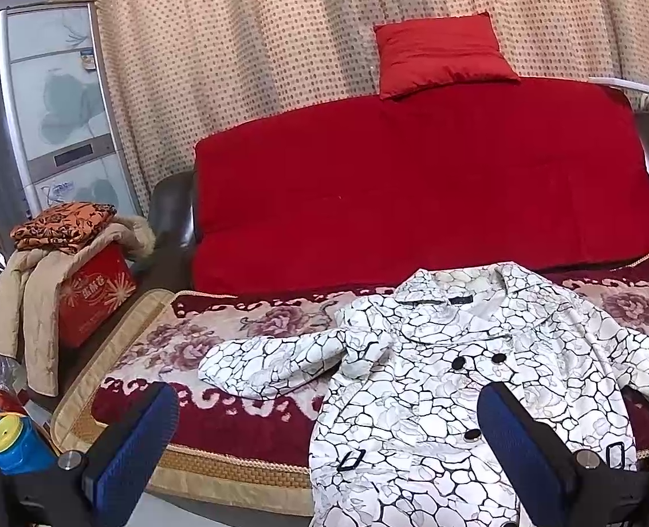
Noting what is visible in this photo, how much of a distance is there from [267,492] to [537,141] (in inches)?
39.37

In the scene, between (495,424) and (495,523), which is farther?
(495,523)

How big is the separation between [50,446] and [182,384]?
552 mm

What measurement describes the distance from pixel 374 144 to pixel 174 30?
0.967m

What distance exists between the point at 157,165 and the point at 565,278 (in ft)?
5.012

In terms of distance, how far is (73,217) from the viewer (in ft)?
2.565

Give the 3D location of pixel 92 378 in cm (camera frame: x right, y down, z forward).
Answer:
(-57.2, 27.4, 69.3)

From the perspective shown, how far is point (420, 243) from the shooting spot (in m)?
0.841

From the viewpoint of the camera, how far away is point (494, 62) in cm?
83.1

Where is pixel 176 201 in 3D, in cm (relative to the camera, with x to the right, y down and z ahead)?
(-57.7, -24.7, 127.7)

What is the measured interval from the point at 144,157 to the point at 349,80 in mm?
930

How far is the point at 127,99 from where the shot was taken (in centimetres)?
124.3

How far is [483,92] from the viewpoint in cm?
83.0

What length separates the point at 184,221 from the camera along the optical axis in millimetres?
1246

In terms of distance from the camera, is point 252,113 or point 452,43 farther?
point 252,113

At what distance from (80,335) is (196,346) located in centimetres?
35.0

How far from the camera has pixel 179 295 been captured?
101.2 centimetres

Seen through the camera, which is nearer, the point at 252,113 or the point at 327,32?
the point at 327,32

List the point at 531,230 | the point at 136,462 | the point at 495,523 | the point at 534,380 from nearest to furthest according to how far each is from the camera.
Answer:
the point at 136,462
the point at 495,523
the point at 534,380
the point at 531,230

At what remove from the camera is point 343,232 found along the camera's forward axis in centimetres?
91.3

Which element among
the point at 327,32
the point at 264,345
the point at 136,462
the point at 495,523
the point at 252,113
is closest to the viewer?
the point at 136,462

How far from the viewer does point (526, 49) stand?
36.47 inches

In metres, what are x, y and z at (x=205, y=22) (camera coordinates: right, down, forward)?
(-0.454, -0.939, 1.068)
